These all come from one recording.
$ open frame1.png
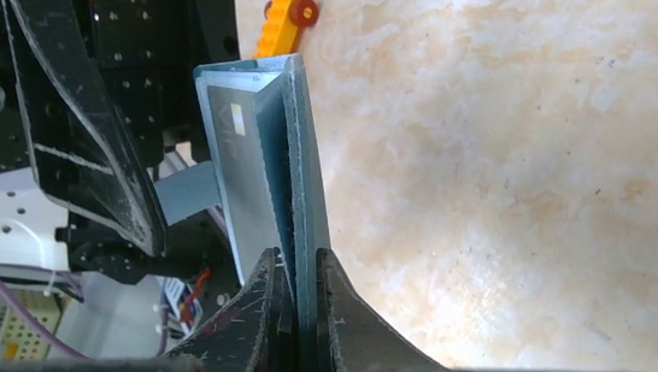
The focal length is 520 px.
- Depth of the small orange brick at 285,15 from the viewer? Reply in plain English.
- Along the camera's viewing axis, the small orange brick at 285,15 is 50.3 cm out.
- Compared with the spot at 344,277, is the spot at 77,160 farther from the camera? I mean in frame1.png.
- yes
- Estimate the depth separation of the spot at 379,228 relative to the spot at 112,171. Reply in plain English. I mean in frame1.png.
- How much farther the spot at 379,228 is than the spot at 112,171 from the camera: 19.7 cm.
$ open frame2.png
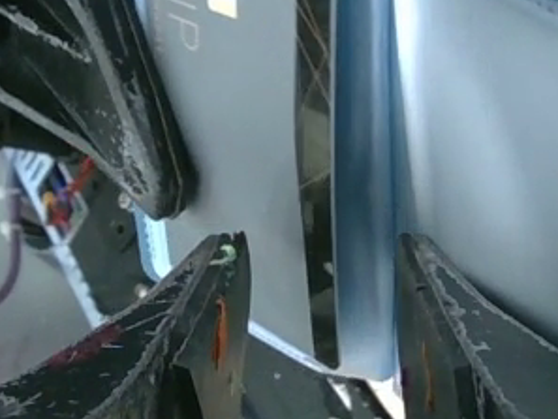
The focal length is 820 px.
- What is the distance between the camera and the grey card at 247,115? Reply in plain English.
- The camera sees the grey card at 247,115 at a depth of 15.1 cm.
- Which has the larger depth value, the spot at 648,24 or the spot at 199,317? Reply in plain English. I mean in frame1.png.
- Of the spot at 648,24 and the spot at 199,317, the one farther from the camera is the spot at 199,317.
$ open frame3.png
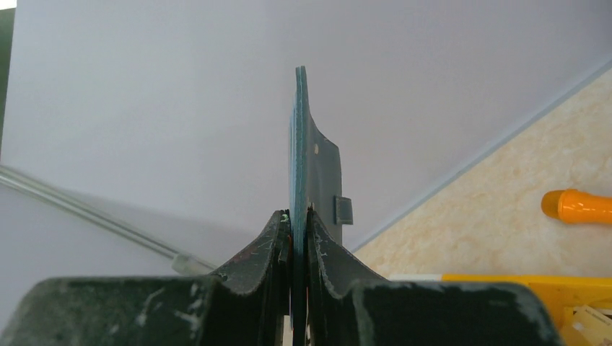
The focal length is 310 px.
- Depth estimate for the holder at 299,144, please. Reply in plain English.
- Seen from the camera, the holder at 299,144 lies at a depth of 12.5 cm.
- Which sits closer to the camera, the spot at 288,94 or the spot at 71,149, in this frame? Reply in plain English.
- Of the spot at 71,149 and the spot at 288,94, the one nearer the lens is the spot at 288,94.
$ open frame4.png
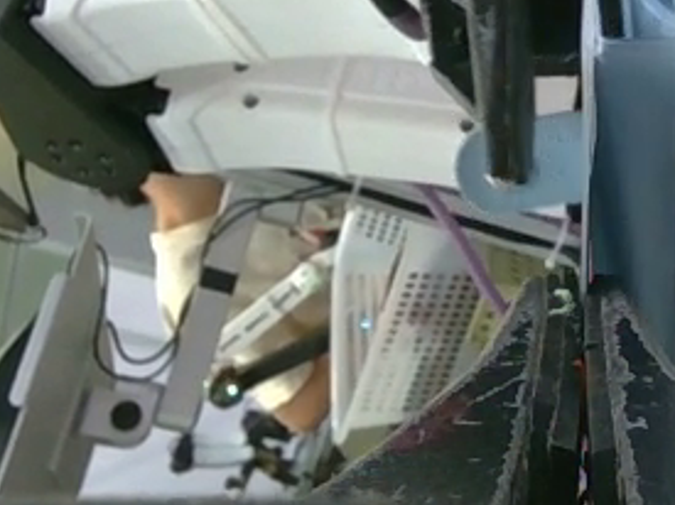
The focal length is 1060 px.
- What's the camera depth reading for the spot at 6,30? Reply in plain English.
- The camera is separated from the spot at 6,30 by 45.3 cm.
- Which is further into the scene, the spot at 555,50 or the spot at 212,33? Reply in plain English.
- Checking the spot at 555,50 against the spot at 212,33, the farther from the camera turns out to be the spot at 212,33.
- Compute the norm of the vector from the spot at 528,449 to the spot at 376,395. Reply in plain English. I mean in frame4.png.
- The real-world distance between the spot at 528,449 and the spot at 376,395 is approximately 96.4 cm.
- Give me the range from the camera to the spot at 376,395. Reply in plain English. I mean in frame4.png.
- The camera is separated from the spot at 376,395 by 104.3 cm.
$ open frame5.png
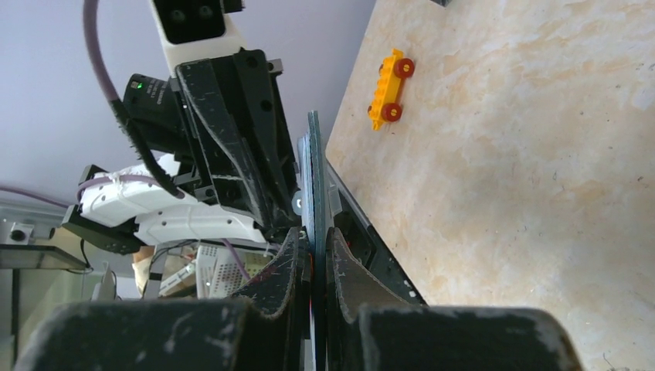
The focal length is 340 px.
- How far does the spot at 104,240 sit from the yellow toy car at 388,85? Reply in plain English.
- The actual distance between the yellow toy car at 388,85 and the spot at 104,240 is close to 47.0 cm.
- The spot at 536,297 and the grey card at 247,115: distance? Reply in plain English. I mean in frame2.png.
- The distance from the spot at 536,297 to the grey card at 247,115 is 6.3 cm.
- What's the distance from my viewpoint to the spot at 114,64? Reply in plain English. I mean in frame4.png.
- The camera depth at the spot at 114,64 is 47.3 cm.
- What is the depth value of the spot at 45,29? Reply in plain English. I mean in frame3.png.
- From where the picture was taken, the spot at 45,29 is about 59.5 cm away.
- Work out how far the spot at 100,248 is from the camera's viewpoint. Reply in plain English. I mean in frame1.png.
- The estimated depth of the spot at 100,248 from the camera is 45.2 cm.
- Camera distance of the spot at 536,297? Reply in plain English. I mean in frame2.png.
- Looking through the camera, the spot at 536,297 is about 11.8 cm away.
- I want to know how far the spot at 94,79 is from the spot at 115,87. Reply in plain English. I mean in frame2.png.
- The 3D distance between the spot at 94,79 and the spot at 115,87 comes to 1.0 cm.
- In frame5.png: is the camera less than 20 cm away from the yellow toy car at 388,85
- no
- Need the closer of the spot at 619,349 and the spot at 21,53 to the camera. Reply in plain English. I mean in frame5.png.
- Between the spot at 619,349 and the spot at 21,53, the one closer to the camera is the spot at 619,349.
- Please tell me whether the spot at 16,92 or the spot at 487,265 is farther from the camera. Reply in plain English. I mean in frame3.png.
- Of the spot at 16,92 and the spot at 487,265, the one sitting further away is the spot at 16,92.
